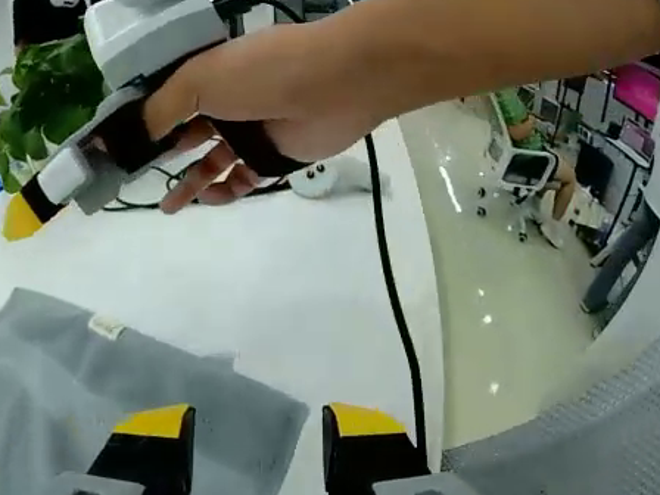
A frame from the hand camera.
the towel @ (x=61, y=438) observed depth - 12.6cm.
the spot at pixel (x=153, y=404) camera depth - 16.9cm.
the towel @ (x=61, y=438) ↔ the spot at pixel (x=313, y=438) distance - 18.2cm.
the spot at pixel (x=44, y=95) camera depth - 27.8cm.
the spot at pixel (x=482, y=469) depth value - 14.3cm.
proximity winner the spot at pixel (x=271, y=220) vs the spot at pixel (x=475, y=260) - The spot at pixel (x=271, y=220).
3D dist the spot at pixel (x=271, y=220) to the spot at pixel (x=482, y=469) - 31.5cm.
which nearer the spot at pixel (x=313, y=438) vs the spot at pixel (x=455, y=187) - The spot at pixel (x=313, y=438).
